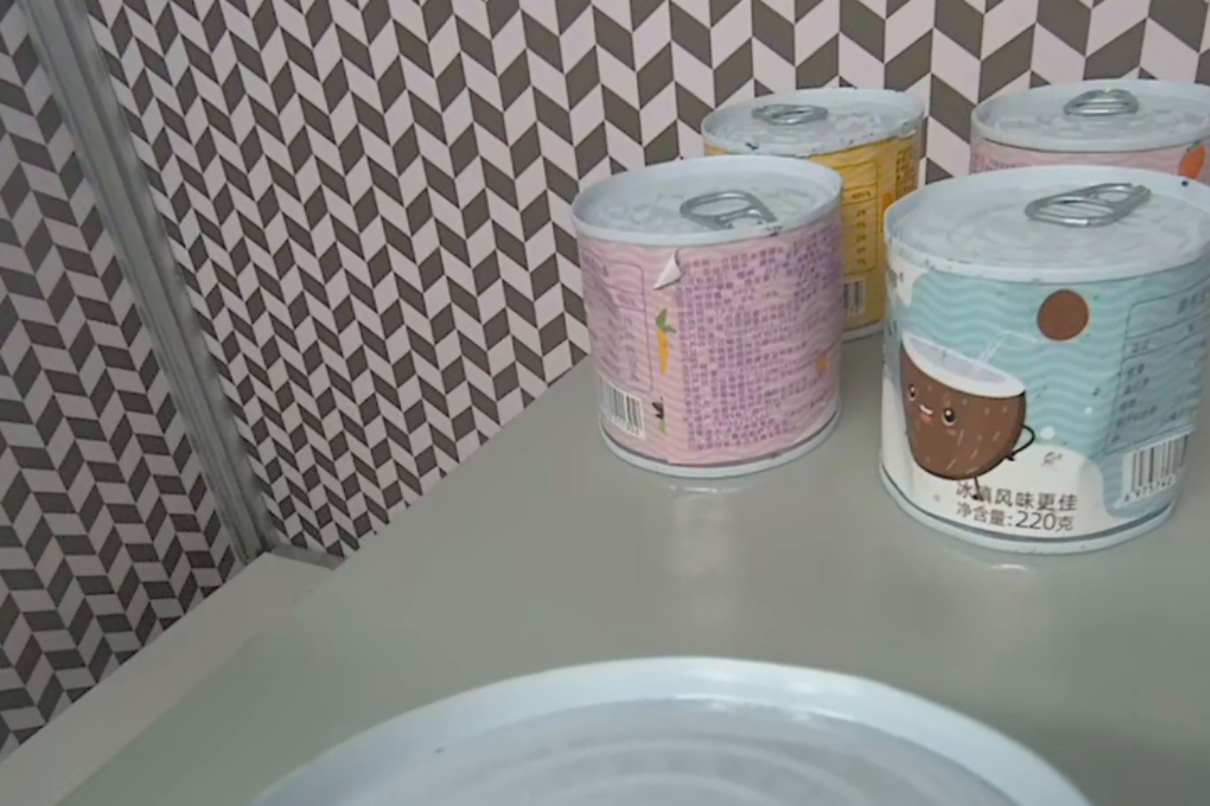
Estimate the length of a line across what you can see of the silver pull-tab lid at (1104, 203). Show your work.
True span ~ 2.8 cm
Endpoints: (1032, 218), (1149, 195)
Span in the image = sqrt((1149 - 1032)**2 + (218 - 195)**2) = 119 px
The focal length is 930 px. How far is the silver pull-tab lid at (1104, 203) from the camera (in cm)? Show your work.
Depth = focal length * true span / span in the image = 930 * 2.8 / 119 = 21.9 cm
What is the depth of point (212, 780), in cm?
18.3
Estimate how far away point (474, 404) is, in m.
0.72
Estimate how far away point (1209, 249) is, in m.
0.19
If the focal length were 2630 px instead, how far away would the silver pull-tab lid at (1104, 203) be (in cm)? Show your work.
Depth = focal length * true span / span in the image = 2630 * 2.8 / 119 = 61.9 cm
